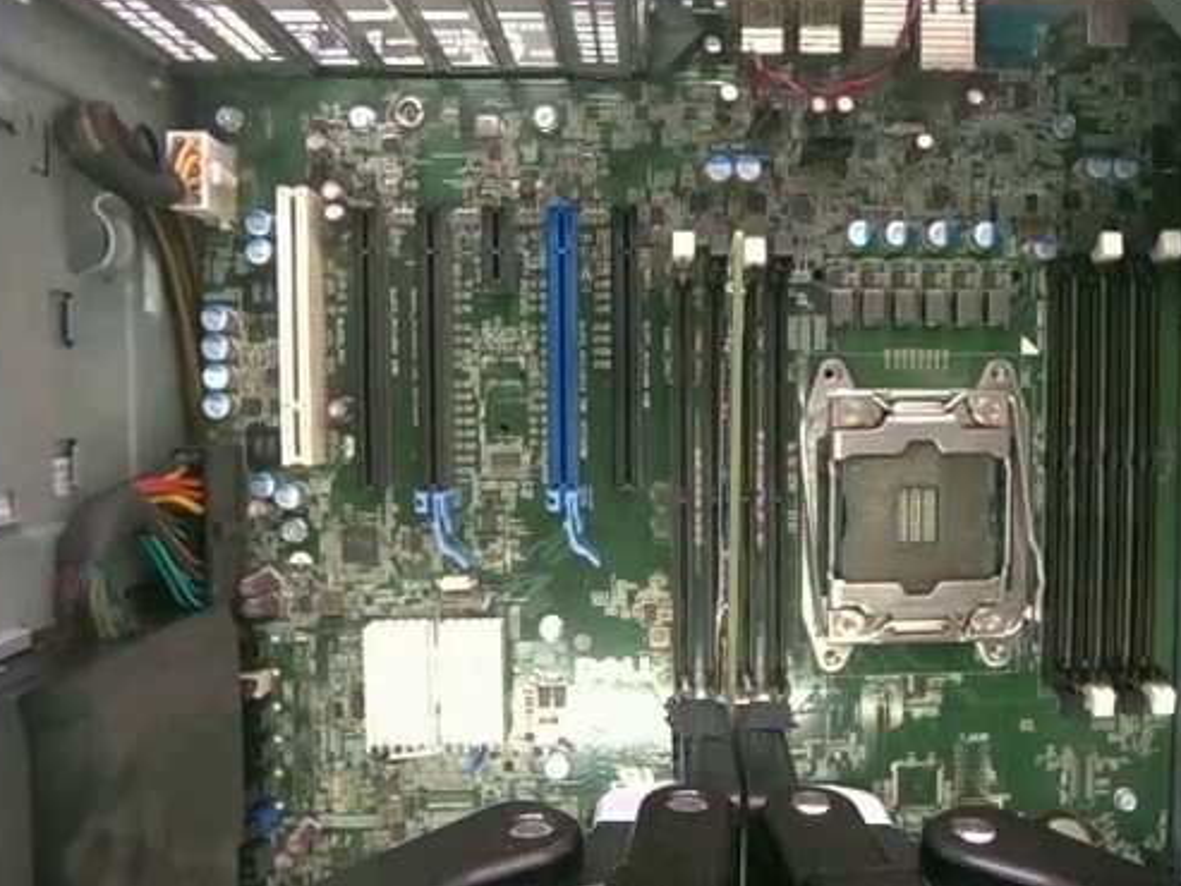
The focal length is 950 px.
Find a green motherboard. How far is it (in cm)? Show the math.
Pixel: (482, 607)
Edge pixels: (257, 477), (1174, 447)
Size in the image = sqrt((1174 - 257)**2 + (477 - 447)**2) = 917 px
True size ~ 30.3 cm
Depth = focal length * true size / size in the image = 950 * 30.3 / 917 = 31.4 cm
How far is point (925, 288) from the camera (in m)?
0.31
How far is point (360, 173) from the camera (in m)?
0.30
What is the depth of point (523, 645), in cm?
31.2
